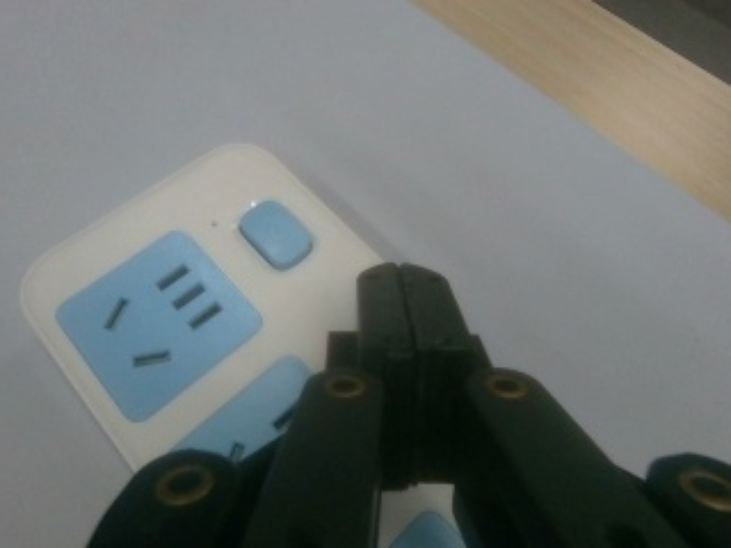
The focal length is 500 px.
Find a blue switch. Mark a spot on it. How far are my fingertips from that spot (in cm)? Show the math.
Where the fingertips would meet: at (392, 302), depth ≈ 11.2 cm
Blue switch: at (275, 234), depth ≈ 12.2 cm
Ahead = object depth − fingertip depth = 12.2 − 11.2 = 1.0 cm
Right of the fingertips ≈ -2.8 cm
Down from the fingertips ≈ -1.6 cm
Straight-line distance = √(ahead² + right² + down²) = √(1.0² + (-2.8)² + (-1.6)²) = 3.4 cm
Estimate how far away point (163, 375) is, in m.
0.106
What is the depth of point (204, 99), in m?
0.177
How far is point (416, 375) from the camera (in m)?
0.078
